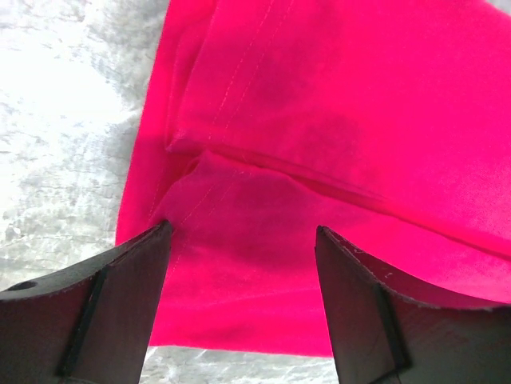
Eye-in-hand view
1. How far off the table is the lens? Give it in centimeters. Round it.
13
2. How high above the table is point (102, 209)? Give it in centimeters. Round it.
0
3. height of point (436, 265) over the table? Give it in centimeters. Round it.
2
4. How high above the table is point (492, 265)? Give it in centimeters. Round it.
2
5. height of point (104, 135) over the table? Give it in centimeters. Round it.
0
